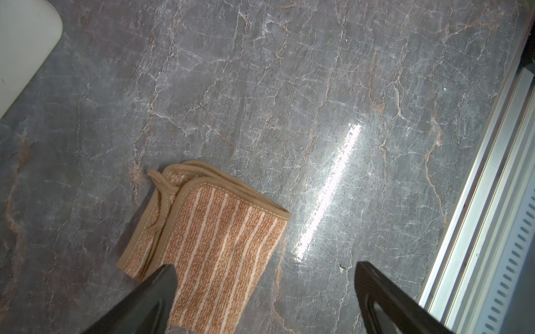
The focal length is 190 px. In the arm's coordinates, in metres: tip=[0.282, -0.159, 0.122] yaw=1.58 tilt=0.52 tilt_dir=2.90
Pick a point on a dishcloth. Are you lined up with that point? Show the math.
Dishcloth: pixel (220, 245)
Where the gripper would land: (253, 224)
Offset right in the picture ≈ -0.032 m
Offset up in the picture ≈ -0.022 m
Picture right, in the arm's axes = (cos(yaw), sin(yaw)) = (cos(1.58), sin(1.58)) = (-0.009, 1.000)
Picture up, in the arm's axes = (-sin(yaw), cos(yaw)) = (-1.000, -0.009)
Move = offset right · picture right + offset up · picture up = -0.032 · (-0.009, 1.000) + (-0.022) · (-1.000, -0.009) = (0.022, -0.032) m
Goal = tip + move = (0.282, -0.159) + (0.022, -0.032) = (0.304, -0.191) m
Length of the move = √(0.022² + (-0.032)²) = 0.039 m
Lined up (within 0.02 m)? 0.039 ≥ 0.02, so no
